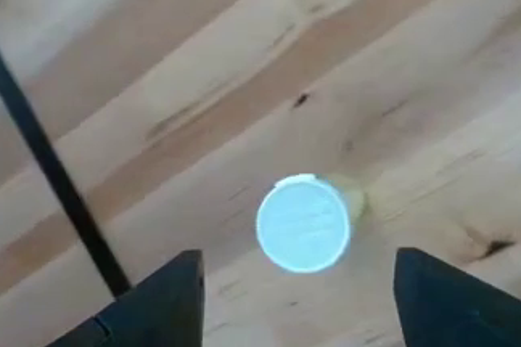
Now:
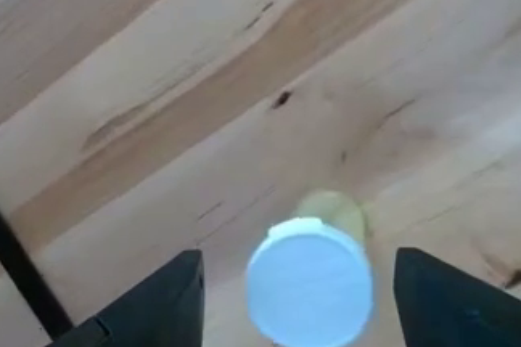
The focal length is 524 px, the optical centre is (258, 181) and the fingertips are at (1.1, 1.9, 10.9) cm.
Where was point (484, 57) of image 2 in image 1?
[462, 65]
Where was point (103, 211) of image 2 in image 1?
[158, 191]
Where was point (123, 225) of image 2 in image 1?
[172, 203]
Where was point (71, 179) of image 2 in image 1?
[134, 165]
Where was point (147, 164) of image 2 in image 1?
[193, 153]
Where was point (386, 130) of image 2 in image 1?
[384, 126]
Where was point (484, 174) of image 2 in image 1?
[463, 160]
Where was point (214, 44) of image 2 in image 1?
[248, 57]
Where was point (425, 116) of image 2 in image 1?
[415, 113]
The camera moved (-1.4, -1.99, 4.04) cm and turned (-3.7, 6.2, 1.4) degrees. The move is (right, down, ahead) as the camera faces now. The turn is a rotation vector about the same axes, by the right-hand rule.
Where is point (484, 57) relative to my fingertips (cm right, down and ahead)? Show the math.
In image 1: (462, 65)
Lens distortion: small
Corrected for the turn = (462, 65) rotated by (3.7, -6.2, -1.4) degrees = (399, 29)
Shift in x = 399 - 484 = -85 px
Pixels from centre = 399 - 258 = 141 px
Depth = (focal length * move right - pixels from centre * move ahead) / shift = (524 * (-1.4) - 141 * 4.04) / (-85) = (-733.6 - 569.64) / (-85) = -1303.24 / (-85) = 15.3 cm
Right of the camera = (x - centre x) * depth / focal length = (484 - 258) * 15.3 / 524 = 6.6 cm
Down from the camera = (y - centre y) * depth / focal length = (57 - 181) * 15.3 / 524 = -3.6 cm
From the fingertips = (right, down, depth) - fingertips = (6.6, -3.6, 15.3) - (1.1, 1.9, 10.9) = (5.5, -5.5, 4.4) cm
Is that point where the fingertips would close? no
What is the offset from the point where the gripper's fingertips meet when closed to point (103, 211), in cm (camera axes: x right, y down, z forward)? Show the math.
In image 1: (158, 191)
Lens distortion: small
Corrected for the turn = (158, 191) rotated by (3.7, -6.2, -1.4) degrees = (98, 160)
Shift in y = 160 - 211 = -51 px
Pixels from centre = 160 - 181 = -21 px
Depth = (focal length * move down - pixels from centre * move ahead) / shift = (524 * (-1.99) - (-21) * 4.04) / (-51) = (-1042.76 - (-84.84)) / (-51) = -957.92 / (-51) = 18.8 cm
Right of the camera = (x - centre x) * depth / focal length = (103 - 258) * 18.8 / 524 = -5.6 cm
Down from the camera = (y - centre y) * depth / focal length = (211 - 181) * 18.8 / 524 = 1.1 cm
From the fingertips = (right, down, depth) - fingertips = (-5.6, 1.1, 18.8) - (1.1, 1.9, 10.9) = (-6.7, -0.8, 7.9) cm
Is that point where the fingertips would close? no
